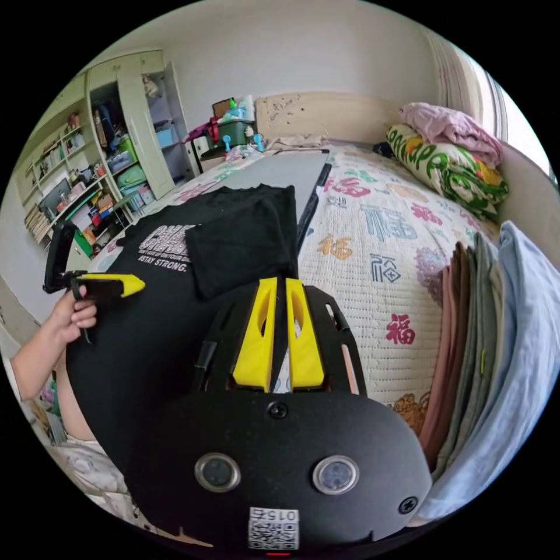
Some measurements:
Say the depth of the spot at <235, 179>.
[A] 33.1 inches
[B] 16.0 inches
A
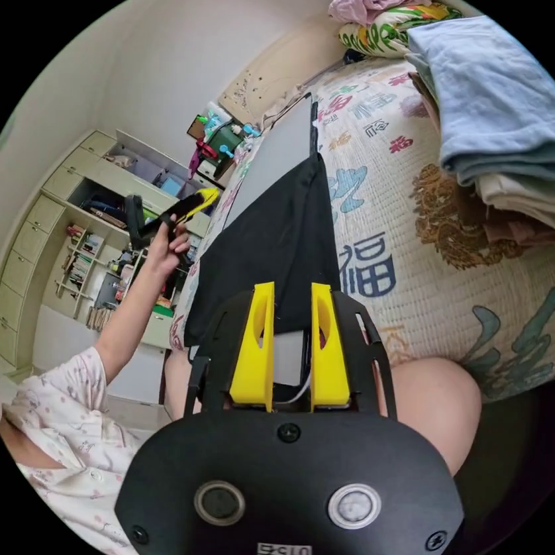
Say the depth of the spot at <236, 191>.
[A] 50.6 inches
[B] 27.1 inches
A
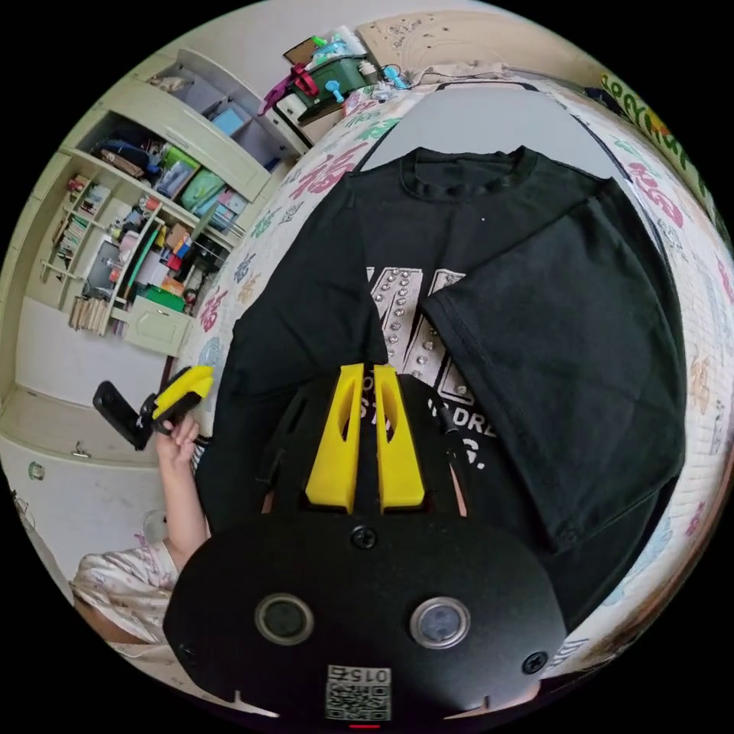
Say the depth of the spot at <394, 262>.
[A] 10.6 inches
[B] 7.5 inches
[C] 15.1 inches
A
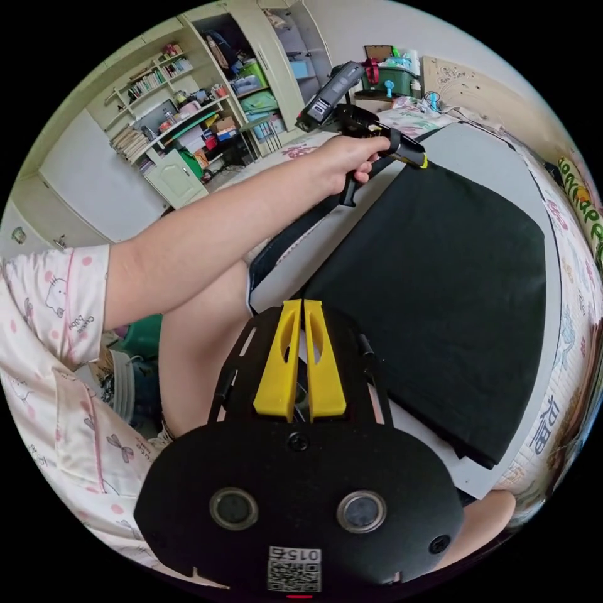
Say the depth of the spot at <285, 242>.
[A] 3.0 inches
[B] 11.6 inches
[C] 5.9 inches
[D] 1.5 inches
B
